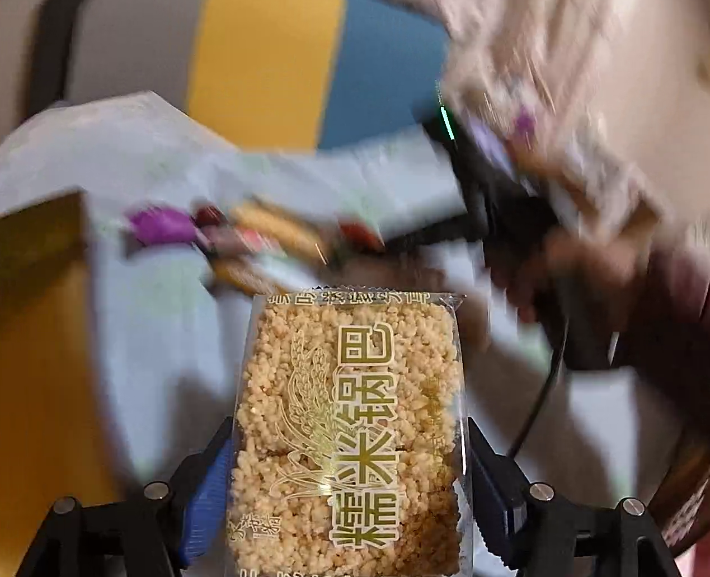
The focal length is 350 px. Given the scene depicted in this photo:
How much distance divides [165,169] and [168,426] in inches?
11.38

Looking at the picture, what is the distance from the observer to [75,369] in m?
0.150

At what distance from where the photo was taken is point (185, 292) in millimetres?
217

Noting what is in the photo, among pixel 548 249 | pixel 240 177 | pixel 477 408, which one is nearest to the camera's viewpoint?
pixel 548 249

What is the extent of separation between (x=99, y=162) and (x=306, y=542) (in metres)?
0.453

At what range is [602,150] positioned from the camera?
118.6 cm

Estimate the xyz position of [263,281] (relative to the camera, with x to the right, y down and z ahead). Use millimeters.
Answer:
(-62, -5, 229)

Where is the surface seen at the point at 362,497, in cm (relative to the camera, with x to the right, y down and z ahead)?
(0.3, 6.0, 8.6)

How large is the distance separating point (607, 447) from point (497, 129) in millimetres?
1106

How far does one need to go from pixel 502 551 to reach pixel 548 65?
150.1 cm

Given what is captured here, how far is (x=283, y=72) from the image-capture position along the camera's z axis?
0.763 meters

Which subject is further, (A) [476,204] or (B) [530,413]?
(B) [530,413]

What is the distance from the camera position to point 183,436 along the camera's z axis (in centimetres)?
14.7

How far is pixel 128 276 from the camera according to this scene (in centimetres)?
21.1

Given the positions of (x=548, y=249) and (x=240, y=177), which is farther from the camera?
(x=240, y=177)

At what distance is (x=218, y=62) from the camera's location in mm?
685

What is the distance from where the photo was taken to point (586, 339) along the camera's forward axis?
0.605 feet

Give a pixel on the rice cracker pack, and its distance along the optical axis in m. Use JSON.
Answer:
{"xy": [348, 442], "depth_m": 0.097}
